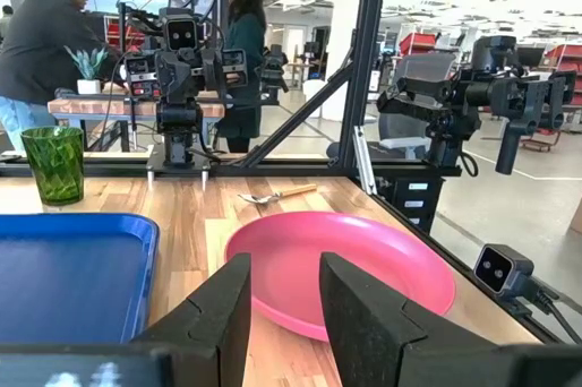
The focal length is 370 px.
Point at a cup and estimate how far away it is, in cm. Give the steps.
Location: (53, 143)
Edges: (52, 127), (52, 205)
Apparent size = 205 − 127 = 78 px
Real size ≈ 12.9 cm
Depth = focal length × real size / apparent size = 370 × 12.9 / 78 = 61.2 cm
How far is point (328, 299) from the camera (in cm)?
9.5
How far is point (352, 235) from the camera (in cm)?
51.0
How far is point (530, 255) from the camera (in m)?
2.50
